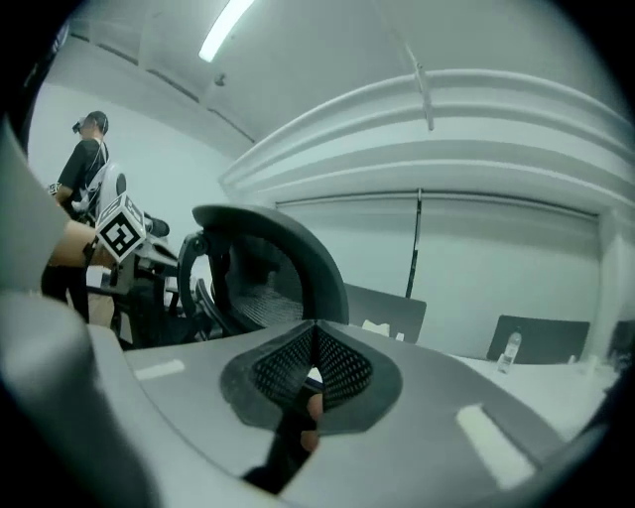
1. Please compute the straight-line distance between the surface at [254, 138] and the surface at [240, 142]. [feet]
~1.0 ft.
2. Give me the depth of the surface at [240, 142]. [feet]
~7.1 ft.
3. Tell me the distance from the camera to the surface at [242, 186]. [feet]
~6.8 ft.
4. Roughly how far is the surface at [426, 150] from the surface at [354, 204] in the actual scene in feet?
~2.3 ft.
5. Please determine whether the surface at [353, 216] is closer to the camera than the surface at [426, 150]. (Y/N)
N.
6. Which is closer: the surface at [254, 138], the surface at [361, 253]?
The surface at [361, 253].
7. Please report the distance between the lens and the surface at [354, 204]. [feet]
~4.3 ft.
